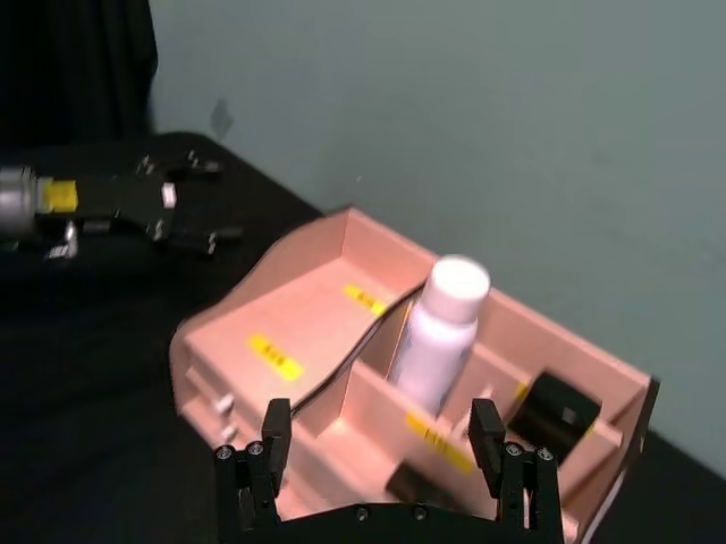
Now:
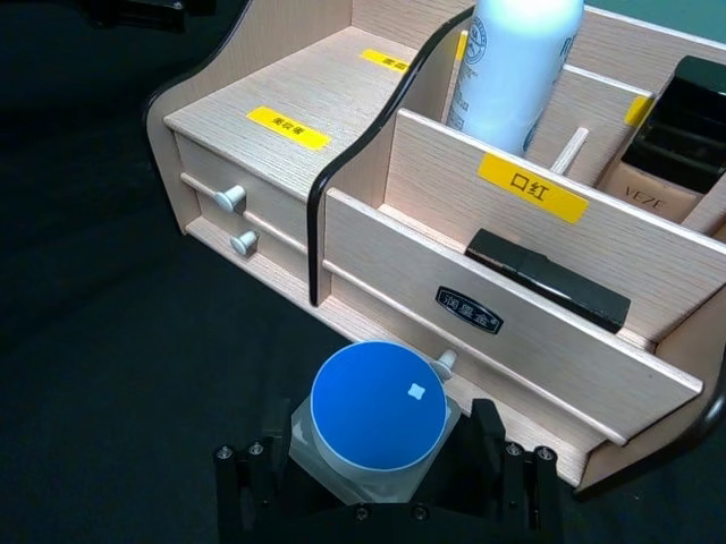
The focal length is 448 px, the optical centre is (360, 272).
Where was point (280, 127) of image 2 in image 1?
[268, 355]
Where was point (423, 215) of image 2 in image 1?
[366, 436]
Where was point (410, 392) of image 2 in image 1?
out of view
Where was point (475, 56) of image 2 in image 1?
[406, 346]
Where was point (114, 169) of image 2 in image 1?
[133, 342]
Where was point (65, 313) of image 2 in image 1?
[68, 478]
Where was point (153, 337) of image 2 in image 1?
[135, 510]
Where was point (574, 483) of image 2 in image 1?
out of view
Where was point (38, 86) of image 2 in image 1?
[88, 255]
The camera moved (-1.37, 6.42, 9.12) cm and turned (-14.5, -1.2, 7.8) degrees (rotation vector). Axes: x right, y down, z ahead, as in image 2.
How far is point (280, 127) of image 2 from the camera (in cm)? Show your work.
Match in image 1: (268, 355)
Lens distortion: small
Corrected for the turn = (268, 355) rotated by (14.5, 1.2, -7.8) degrees = (283, 252)
Disparity in y = 252 - 127 = 125 px
Pixels from centre = 252 - 272 = -20 px
Depth = (focal length × move down - pixels from centre × move ahead) / disparity = (448 × 6.42 - (-20) × 9.12) / 125 = (2876.16 - (-182.4)) / 125 = 3058.56 / 125 = 24.5 cm
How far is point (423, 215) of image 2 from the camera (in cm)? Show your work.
Match in image 1: (366, 436)
Lens distortion: small
Corrected for the turn = (366, 436) rotated by (14.5, 1.2, -7.8) degrees = (388, 314)
Disparity in y = 314 - 215 = 99 px
Pixels from centre = 314 - 272 = 42 px
Depth = (focal length × move down - pixels from centre × move ahead) / disparity = (448 × 6.42 - 42 × 9.12) / 99 = (2876.16 - 383.04) / 99 = 2493.12 / 99 = 25.2 cm
